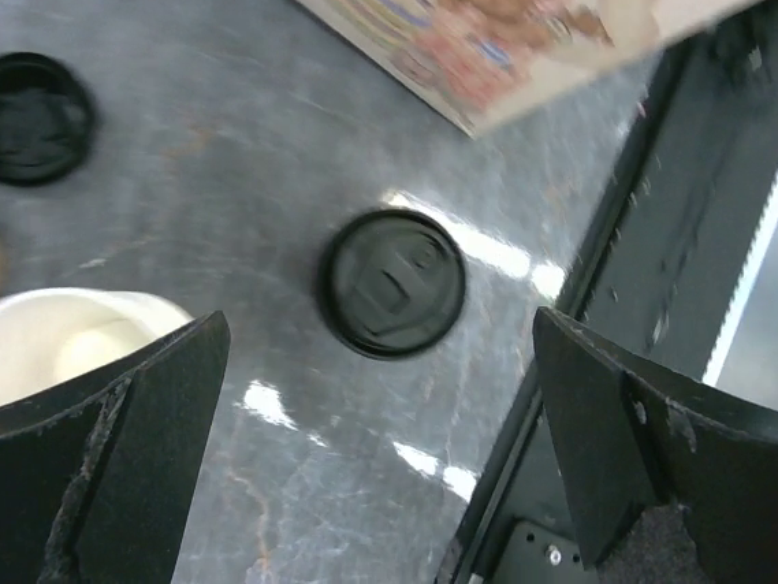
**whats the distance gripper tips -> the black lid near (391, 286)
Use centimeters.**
14.6cm

